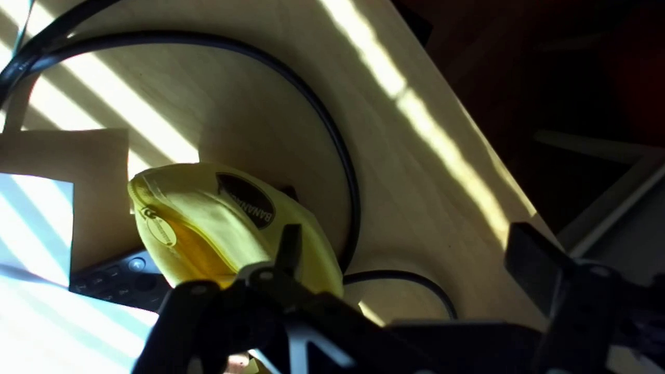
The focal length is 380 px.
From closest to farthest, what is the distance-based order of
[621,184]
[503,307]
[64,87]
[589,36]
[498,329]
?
[498,329], [64,87], [503,307], [621,184], [589,36]

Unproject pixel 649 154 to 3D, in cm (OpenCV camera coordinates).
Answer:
(74.1, -8.5, 90.0)

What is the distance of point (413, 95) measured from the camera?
11.66 inches

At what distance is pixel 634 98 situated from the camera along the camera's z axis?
92.9 cm

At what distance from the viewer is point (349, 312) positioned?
91 mm

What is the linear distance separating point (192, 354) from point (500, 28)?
4.098 ft

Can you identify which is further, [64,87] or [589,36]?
[589,36]

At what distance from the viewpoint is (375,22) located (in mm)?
274

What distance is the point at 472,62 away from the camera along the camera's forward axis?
1.117 metres

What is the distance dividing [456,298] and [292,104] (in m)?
0.236

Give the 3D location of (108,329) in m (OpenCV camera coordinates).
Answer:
(-0.139, 0.086, 0.235)

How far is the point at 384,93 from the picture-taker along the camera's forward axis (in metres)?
0.289

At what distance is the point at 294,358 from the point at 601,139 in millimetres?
1157

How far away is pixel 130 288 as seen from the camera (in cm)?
24.1

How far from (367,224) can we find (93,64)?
21.6 centimetres

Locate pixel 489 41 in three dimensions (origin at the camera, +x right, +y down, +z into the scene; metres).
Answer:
(0.450, -0.434, 1.110)

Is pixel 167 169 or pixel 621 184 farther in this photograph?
pixel 621 184

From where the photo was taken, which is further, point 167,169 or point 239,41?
point 239,41

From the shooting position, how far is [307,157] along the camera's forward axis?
0.926 ft

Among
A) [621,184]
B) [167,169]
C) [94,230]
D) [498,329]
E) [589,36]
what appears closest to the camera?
[498,329]

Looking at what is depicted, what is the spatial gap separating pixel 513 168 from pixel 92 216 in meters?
1.252

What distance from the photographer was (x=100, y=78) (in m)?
0.233

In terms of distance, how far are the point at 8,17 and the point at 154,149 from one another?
102 mm
